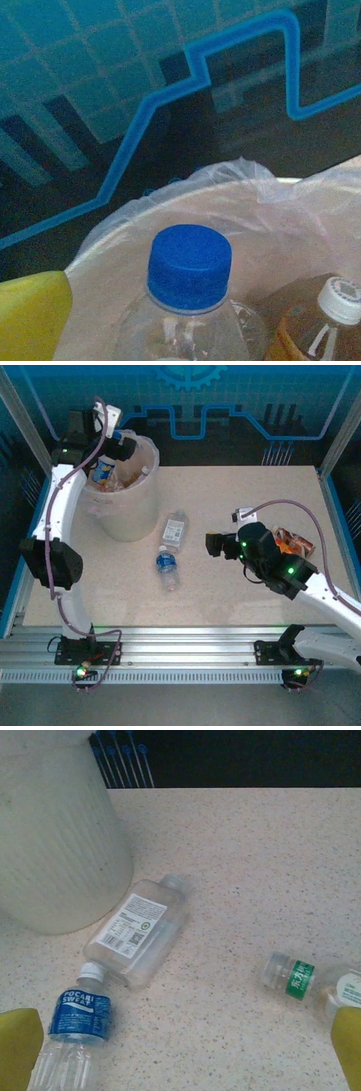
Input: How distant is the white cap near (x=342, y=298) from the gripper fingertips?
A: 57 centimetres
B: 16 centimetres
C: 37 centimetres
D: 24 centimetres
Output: B
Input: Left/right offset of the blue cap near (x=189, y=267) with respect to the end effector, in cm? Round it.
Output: left: 1 centimetre
